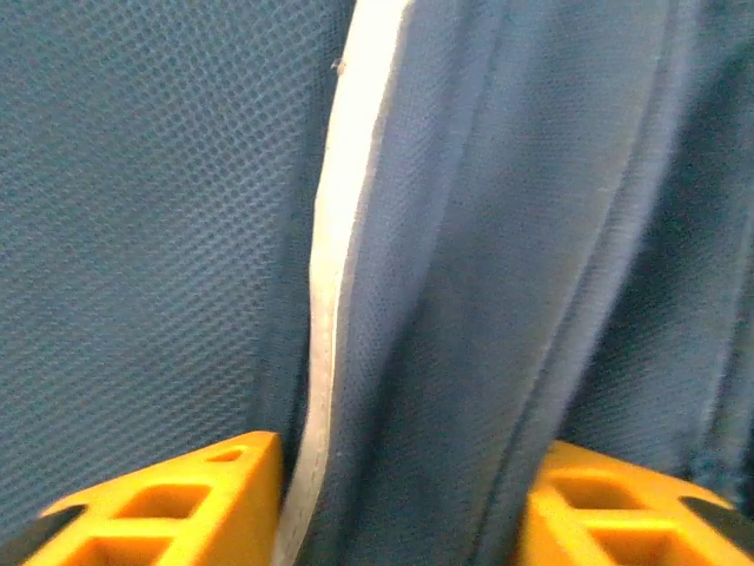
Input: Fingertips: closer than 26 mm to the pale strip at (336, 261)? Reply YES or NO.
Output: NO
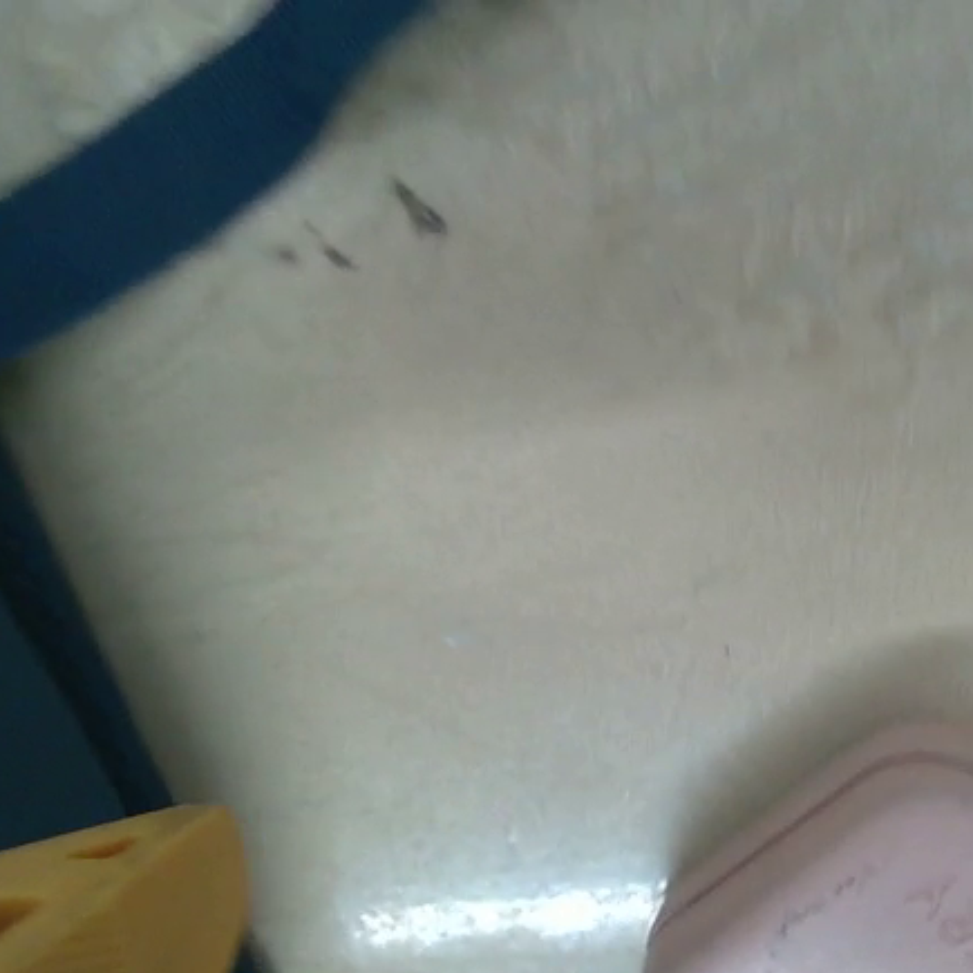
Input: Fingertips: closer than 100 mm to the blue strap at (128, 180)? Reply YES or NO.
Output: NO
